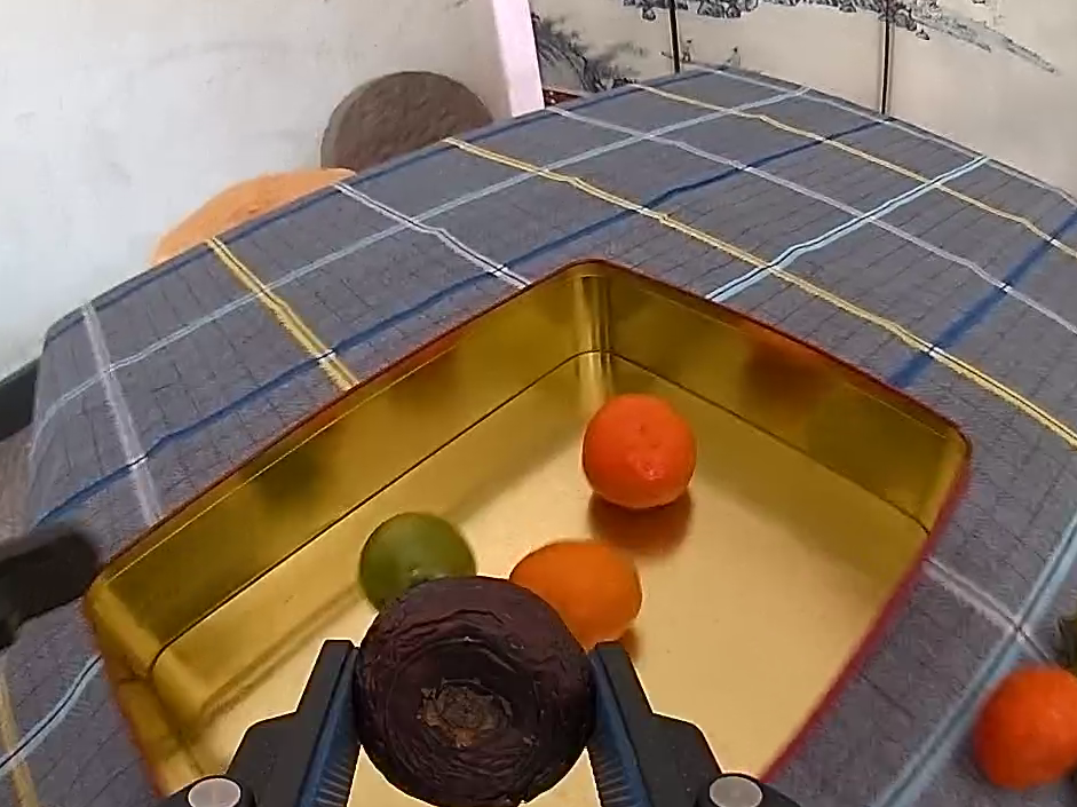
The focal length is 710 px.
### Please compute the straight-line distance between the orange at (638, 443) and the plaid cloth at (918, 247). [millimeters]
274

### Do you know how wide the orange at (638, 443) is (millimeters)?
38

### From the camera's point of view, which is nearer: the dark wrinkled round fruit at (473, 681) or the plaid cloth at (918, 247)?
dark wrinkled round fruit

